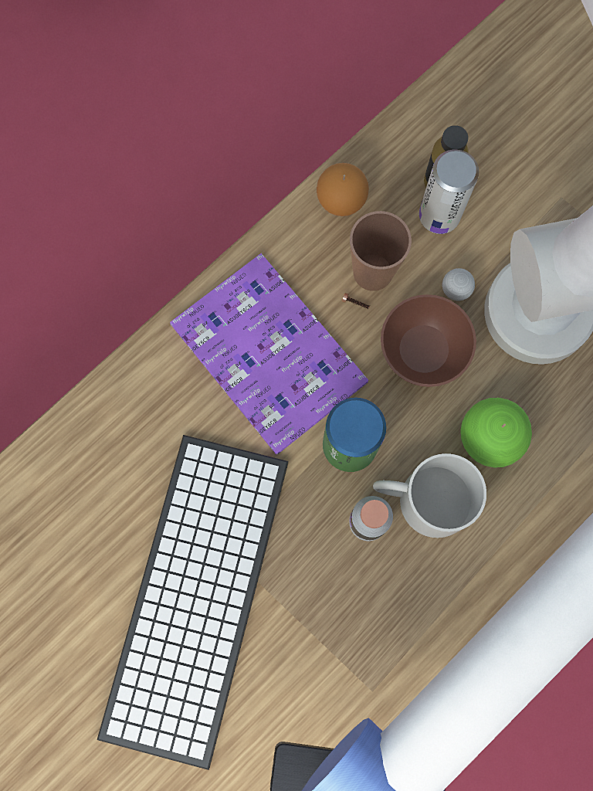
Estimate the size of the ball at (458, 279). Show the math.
Physical size ≈ 3.9 cm
Edges: (458, 268), (458, 300)
Apparent size = 300 - 268 = 32 px
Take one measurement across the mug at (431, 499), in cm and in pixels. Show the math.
Physical size ≈ 10.2 cm
Edges: (402, 513), (482, 477)
Apparent size = √((482 - 402)² + (513 - 477)²) = 88 px
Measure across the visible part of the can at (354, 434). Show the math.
Physical size ≈ 6.4 cm
Edges: (326, 421), (379, 447)
Apparent size = √((379 - 326)² + (447 - 421)²) = 59 px
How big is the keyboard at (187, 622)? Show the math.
Physical size ≈ 35.7 cm
Edges: (152, 755), (235, 448)
Apparent size = √((235 - 152)² + (755 - 448)²) = 318 px
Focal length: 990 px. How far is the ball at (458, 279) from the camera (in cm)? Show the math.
Depth = focal length × physical size / apparent size = 990 × 3.9 / 32 = 120.7 cm
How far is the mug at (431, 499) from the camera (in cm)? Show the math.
Depth = focal length × physical size / apparent size = 990 × 10.2 / 88 = 114.8 cm
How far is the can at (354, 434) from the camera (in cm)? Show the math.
Depth = focal length × physical size / apparent size = 990 × 6.4 / 59 = 107.4 cm
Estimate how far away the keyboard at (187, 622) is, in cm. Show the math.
Depth = focal length × physical size / apparent size = 990 × 35.7 / 318 = 111.1 cm
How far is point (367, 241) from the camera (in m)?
1.21
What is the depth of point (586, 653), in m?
1.97
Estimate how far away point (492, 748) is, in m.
1.93
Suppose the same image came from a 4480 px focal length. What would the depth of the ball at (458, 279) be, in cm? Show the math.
Depth = focal length × physical size / apparent size = 4480 × 3.9 / 32 = 546.0 cm
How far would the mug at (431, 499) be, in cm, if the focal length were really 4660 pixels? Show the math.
Depth = focal length × physical size / apparent size = 4660 × 10.2 / 88 = 540.1 cm
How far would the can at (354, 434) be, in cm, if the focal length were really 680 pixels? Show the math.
Depth = focal length × physical size / apparent size = 680 × 6.4 / 59 = 73.8 cm
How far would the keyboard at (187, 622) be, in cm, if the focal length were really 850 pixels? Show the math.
Depth = focal length × physical size / apparent size = 850 × 35.7 / 318 = 95.4 cm
